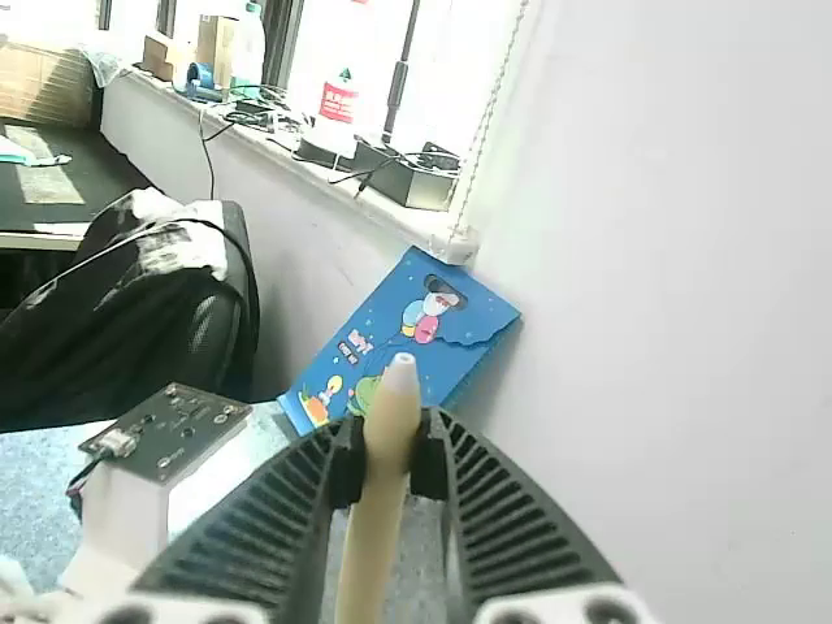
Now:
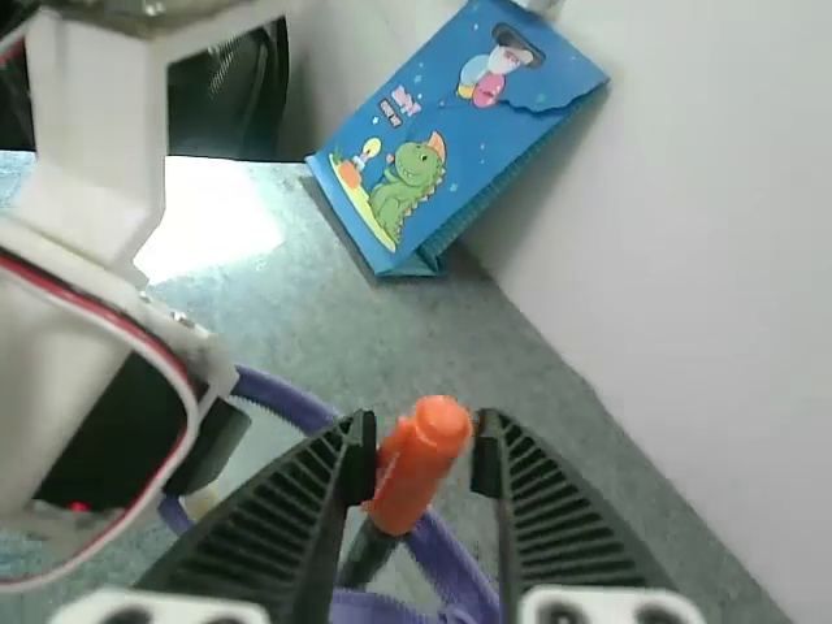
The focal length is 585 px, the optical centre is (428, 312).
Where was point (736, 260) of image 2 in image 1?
[650, 457]
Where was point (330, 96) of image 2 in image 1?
[298, 333]
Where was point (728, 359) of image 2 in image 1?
[667, 547]
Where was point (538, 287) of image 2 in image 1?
hidden
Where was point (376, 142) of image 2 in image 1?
[338, 379]
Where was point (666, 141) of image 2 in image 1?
[573, 360]
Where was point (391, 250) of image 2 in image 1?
hidden
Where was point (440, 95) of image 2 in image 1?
[387, 335]
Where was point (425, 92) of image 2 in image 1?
[375, 333]
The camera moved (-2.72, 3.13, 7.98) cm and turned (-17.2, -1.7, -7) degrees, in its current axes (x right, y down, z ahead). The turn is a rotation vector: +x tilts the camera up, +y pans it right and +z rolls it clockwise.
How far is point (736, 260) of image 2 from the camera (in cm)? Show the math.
Match in image 1: (650, 457)
Lens distortion: small
Without the rotation = (650, 457) rotated by (17.2, 1.7, 7) degrees = (654, 306)
Parallax in x = 654 − 736 = -82 px
Pixels from centre = 654 − 428 = 226 px
Depth = (focal length × move right − pixels from centre × move ahead) / parallax = (585 × (-2.72) − 226 × 7.98) / (-82) = (-1591.2 − 1803.48) / (-82) = -3394.68 / (-82) = 41.4 cm
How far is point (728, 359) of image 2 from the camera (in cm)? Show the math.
Match in image 1: (667, 547)
Lens distortion: small
Without the rotation = (667, 547) rotated by (17.2, 1.7, 7) degrees = (650, 388)
Parallax in x = 650 − 728 = -78 px
Pixels from centre = 650 − 428 = 222 px
Depth = (focal length × move right − pixels from centre × move ahead) / parallax = (585 × (-2.72) − 222 × 7.98) / (-78) = (-1591.2 − 1771.56) / (-78) = -3362.76 / (-78) = 43.1 cm
